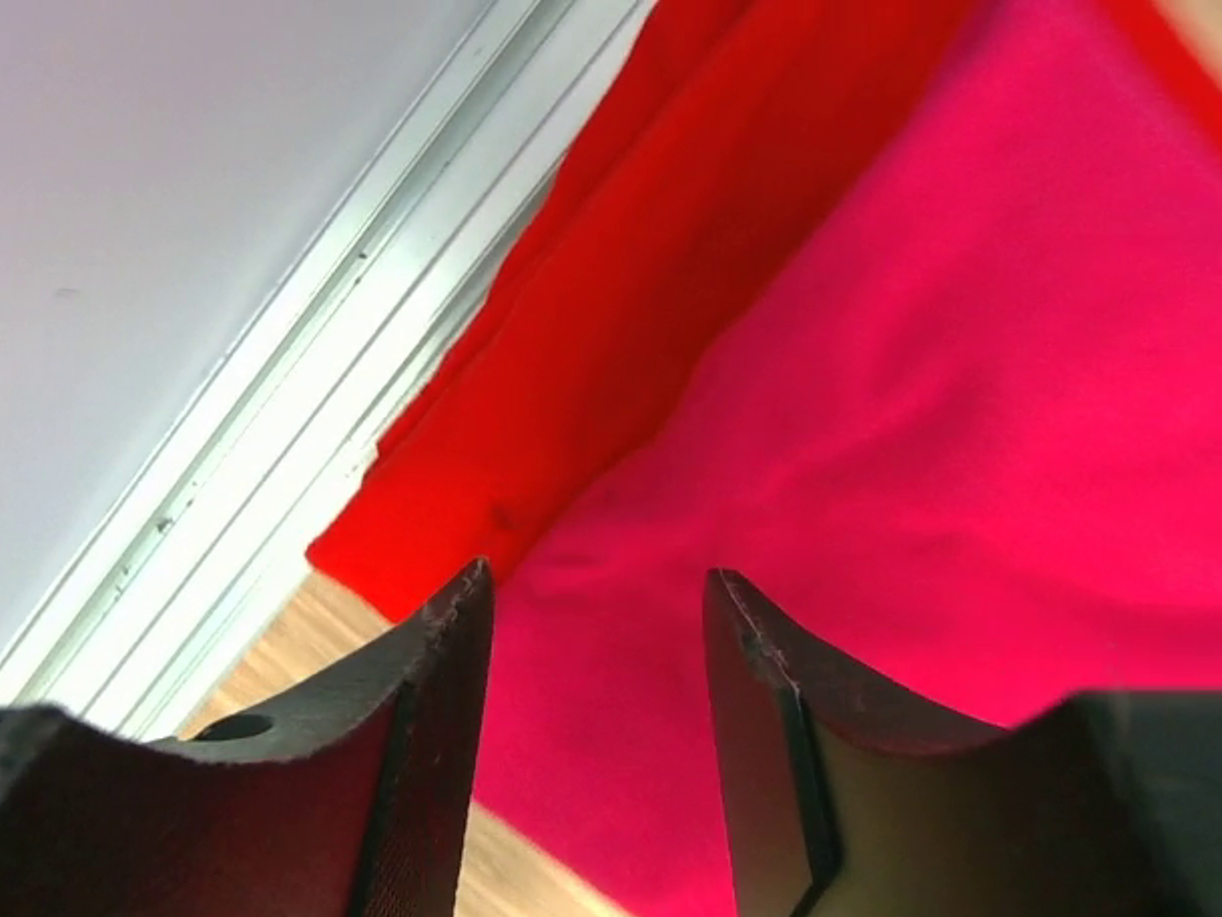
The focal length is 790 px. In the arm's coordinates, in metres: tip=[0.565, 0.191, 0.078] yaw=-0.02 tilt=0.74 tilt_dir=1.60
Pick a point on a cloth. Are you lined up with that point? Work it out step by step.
Cloth: pixel (970, 442)
Where the gripper would land if lowered straight down: (610, 546)
Error right in the picture ≈ 0.080 m
Error up in the picture ≈ 0.025 m
Picture right, in the arm's axes = (cos(yaw), sin(yaw)) = (cos(-0.02), sin(-0.02)) = (1.000, -0.020)
Picture up, in the arm's axes = (-sin(yaw), cos(yaw)) = (0.020, 1.000)
Move = error right · picture right + error up · picture up = 0.080 · (1.000, -0.020) + 0.025 · (0.020, 1.000) = (0.081, 0.023) m
New position = tip + move = (0.565, 0.191) + (0.081, 0.023) = (0.646, 0.214) m
Distance to move = √(0.081² + 0.023²) = 0.084 m
Lined up (within 0.02 m)? 0.084 ≥ 0.02, so no
